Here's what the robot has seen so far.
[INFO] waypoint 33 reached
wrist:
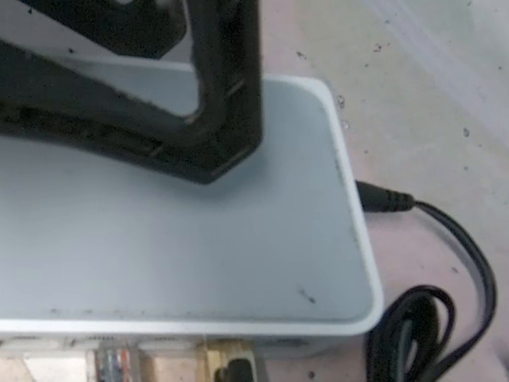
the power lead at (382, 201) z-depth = 0.161 metres
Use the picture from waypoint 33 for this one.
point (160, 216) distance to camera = 0.106 metres
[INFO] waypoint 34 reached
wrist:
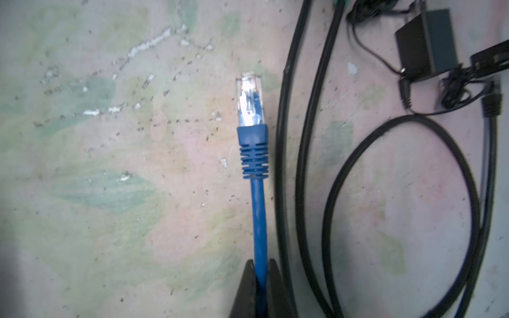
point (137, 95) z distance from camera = 0.116 metres
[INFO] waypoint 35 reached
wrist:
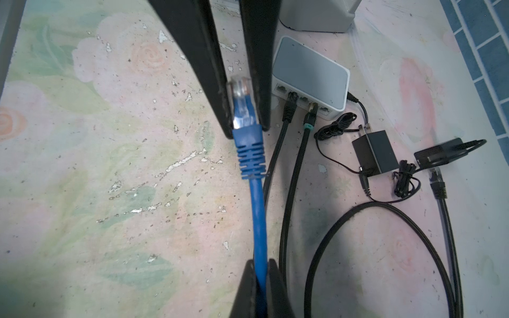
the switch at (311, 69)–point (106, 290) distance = 0.293 metres
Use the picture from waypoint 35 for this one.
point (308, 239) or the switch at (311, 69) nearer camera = Point (308, 239)
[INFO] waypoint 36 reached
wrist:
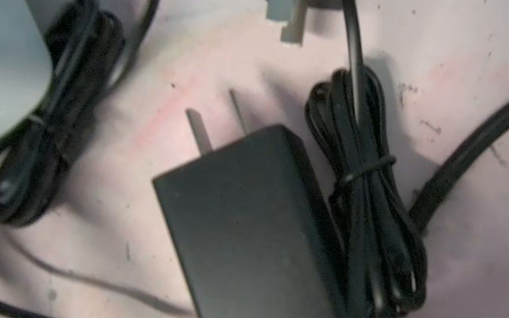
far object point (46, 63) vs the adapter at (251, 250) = Point (46, 63)
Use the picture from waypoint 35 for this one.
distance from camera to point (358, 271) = 0.202 metres
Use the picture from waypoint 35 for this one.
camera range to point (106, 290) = 0.141 metres
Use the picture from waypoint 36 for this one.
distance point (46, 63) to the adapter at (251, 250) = 0.074 metres
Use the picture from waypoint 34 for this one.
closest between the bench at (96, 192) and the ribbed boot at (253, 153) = The ribbed boot
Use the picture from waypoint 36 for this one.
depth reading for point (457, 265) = 0.098 metres
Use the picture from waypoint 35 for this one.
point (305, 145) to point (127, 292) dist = 0.213 metres
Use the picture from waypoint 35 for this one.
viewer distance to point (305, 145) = 0.214 metres
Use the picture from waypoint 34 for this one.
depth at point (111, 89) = 0.112 metres
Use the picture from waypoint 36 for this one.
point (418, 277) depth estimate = 0.088 metres
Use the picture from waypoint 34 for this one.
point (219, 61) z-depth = 0.130 metres
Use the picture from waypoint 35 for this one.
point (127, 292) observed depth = 0.144 metres
